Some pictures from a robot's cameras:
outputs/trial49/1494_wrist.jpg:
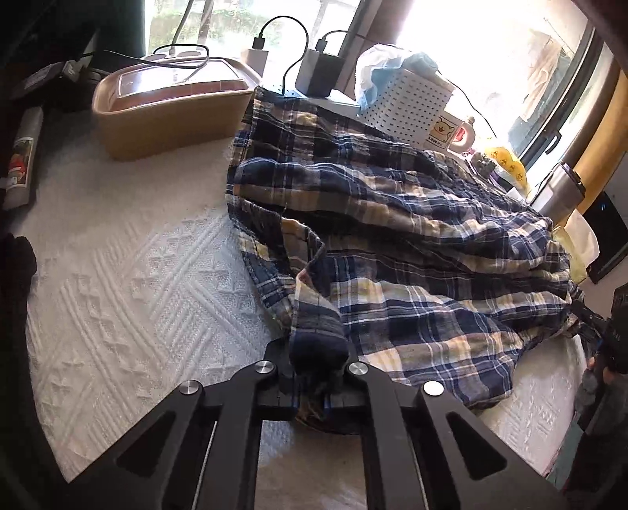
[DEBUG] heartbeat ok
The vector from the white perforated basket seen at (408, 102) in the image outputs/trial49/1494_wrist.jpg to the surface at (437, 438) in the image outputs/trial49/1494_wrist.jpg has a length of 338 millimeters.
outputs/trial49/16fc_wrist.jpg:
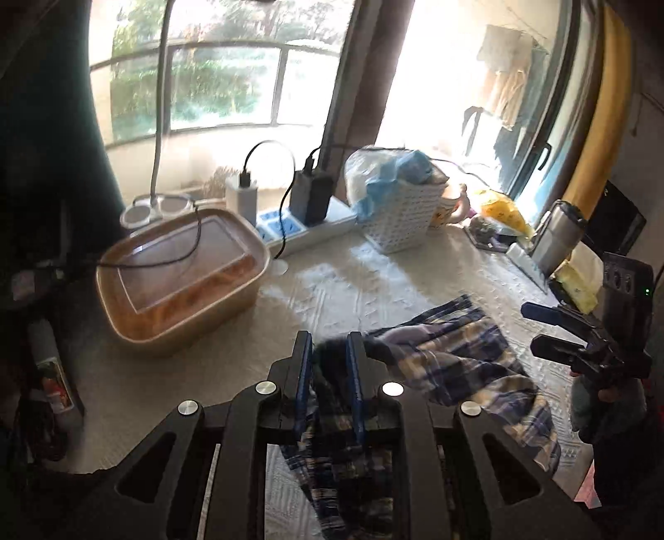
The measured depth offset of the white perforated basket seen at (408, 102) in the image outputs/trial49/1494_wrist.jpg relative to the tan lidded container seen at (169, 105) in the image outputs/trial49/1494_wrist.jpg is 116 millimeters.
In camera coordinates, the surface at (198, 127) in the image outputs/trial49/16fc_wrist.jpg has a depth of 1339 millimeters.
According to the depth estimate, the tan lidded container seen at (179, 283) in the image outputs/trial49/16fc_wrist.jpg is 187 millimeters from the camera.
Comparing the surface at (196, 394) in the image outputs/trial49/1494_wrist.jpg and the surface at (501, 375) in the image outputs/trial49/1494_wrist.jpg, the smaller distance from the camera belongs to the surface at (196, 394) in the image outputs/trial49/1494_wrist.jpg.
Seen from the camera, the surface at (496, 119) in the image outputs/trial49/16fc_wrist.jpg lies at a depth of 1194 millimeters.
